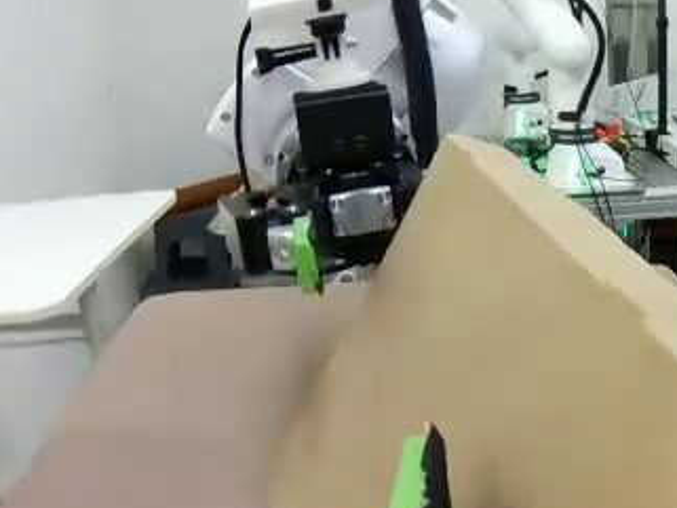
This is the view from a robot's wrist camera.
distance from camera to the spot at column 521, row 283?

roughly 169 mm

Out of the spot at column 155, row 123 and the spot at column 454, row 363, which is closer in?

the spot at column 454, row 363

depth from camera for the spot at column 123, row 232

roughly 1109 mm

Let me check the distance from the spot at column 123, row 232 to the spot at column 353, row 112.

roughly 783 mm

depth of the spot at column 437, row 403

roughly 191 mm

